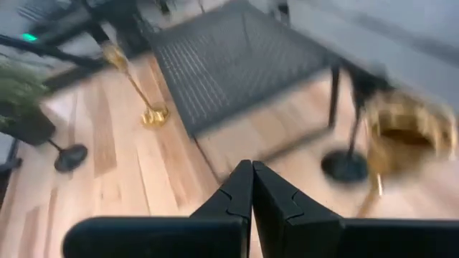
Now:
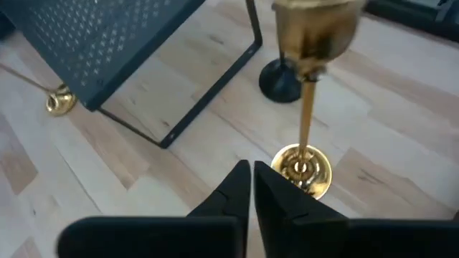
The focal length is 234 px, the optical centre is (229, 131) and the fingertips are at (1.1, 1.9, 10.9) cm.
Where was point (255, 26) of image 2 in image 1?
[332, 114]
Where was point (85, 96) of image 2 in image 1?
[189, 124]
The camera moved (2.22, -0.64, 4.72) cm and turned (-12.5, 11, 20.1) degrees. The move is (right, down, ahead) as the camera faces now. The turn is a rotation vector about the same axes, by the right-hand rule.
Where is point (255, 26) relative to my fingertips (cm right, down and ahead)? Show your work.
In image 1: (332, 114)
Lens distortion: small
Corrected for the turn = (332, 114) rotated by (12.5, -11, -20.1) degrees = (266, 37)
Disparity in x = 266 − 255 = 11 px
Pixels from centre = 266 − 229 = 37 px
Depth = (focal length × move right − pixels from centre × move ahead) / disparity = (234 × 2.22 − 37 × 4.72) / 11 = (519.48 − 174.64) / 11 = 344.84 / 11 = 31.3 cm
Right of the camera ≈ 3.6 cm
Down from the camera ≈ -14.2 cm
Offset = (right, down, depth) − fingertips = (3.6, -14.2, 31.3) − (1.1, 1.9, 10.9) = (2.5, -16.1, 20.4) cm
Between the fingers? no
